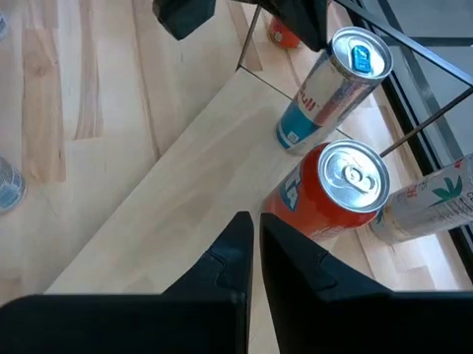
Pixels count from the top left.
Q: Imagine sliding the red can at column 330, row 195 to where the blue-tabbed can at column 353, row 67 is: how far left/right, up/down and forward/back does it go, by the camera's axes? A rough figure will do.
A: Right: 3 cm, up: 10 cm, forward: 3 cm.
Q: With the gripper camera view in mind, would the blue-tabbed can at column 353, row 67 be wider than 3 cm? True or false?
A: True.
